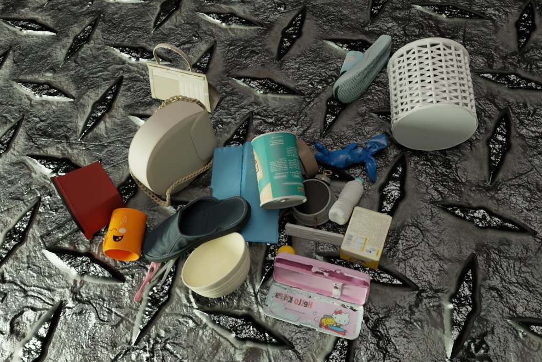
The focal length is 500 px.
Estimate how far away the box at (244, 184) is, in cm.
113.4
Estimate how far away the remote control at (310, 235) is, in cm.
109.9
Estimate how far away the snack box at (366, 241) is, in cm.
106.8
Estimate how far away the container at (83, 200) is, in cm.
114.7
